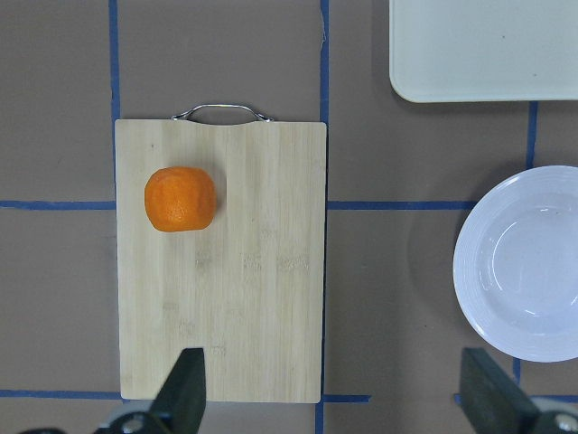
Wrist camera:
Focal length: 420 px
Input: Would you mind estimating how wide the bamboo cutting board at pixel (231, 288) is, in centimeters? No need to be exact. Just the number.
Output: 24
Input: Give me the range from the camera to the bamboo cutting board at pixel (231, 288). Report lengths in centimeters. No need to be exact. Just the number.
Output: 50
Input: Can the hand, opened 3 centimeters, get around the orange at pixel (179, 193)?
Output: no
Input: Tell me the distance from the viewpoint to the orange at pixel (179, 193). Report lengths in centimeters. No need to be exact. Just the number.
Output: 41
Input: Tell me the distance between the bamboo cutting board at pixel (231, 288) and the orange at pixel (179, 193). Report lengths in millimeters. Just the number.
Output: 141
